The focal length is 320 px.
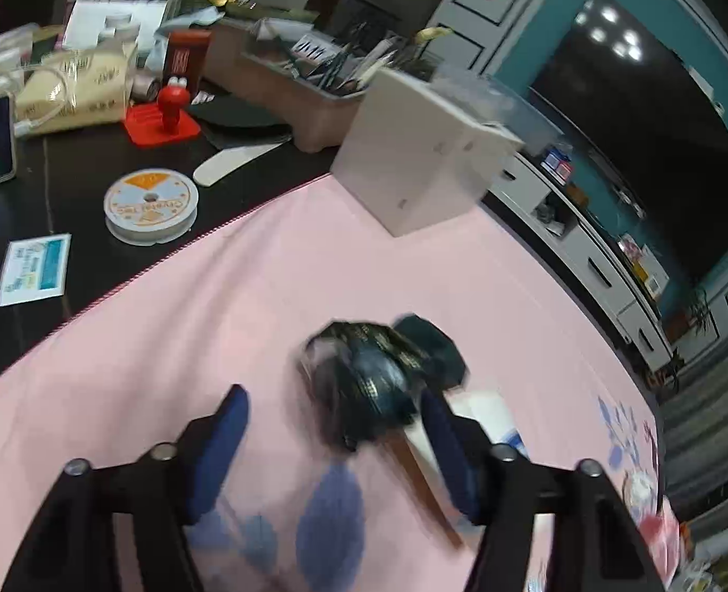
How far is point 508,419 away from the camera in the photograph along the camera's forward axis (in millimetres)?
166

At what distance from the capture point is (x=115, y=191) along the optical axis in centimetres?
15.9

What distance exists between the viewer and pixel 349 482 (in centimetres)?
13.9

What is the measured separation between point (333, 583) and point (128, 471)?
0.109m

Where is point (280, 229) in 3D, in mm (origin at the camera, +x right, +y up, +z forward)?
(-59, 48, 221)

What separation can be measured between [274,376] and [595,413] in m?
0.354

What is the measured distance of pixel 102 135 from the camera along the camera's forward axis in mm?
196

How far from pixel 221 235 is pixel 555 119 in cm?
199.4

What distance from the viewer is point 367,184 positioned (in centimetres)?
27.5

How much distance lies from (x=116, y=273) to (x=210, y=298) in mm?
60

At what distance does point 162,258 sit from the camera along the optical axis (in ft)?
0.532

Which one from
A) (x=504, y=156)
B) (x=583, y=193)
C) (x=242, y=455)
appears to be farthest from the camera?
(x=583, y=193)

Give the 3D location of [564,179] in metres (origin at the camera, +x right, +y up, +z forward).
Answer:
(1.098, 0.635, 1.415)

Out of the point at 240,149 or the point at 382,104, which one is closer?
the point at 382,104

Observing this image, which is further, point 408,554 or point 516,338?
point 516,338

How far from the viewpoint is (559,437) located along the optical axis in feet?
0.754

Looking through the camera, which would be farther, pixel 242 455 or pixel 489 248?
pixel 489 248

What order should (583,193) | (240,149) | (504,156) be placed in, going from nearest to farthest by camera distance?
(240,149), (504,156), (583,193)

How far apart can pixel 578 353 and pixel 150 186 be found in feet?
1.527

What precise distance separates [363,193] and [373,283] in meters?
0.098

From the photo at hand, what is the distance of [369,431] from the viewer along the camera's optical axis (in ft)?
0.417

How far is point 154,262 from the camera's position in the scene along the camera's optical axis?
15.9 cm

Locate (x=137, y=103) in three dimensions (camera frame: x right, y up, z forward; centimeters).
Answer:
(-24.5, 22.2, 24.3)
